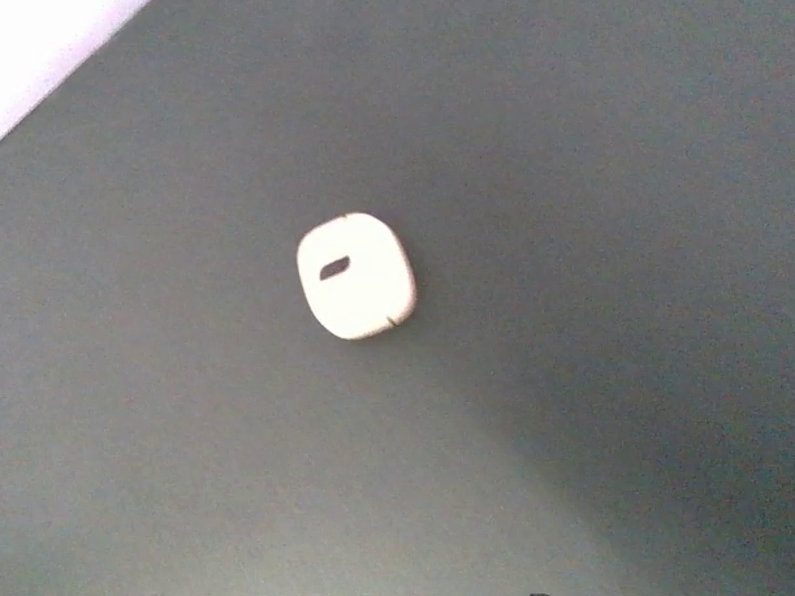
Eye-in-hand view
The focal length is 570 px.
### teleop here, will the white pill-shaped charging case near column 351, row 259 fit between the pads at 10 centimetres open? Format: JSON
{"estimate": true}

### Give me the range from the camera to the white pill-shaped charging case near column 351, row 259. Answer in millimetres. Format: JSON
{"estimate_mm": 252}

